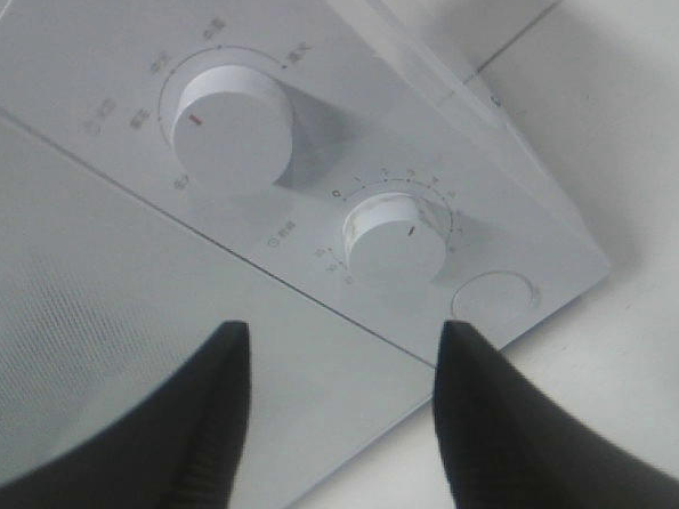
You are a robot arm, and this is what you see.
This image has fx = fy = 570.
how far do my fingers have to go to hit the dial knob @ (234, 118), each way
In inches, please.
It's 1.2 inches left, 1.5 inches up and 2.8 inches forward.
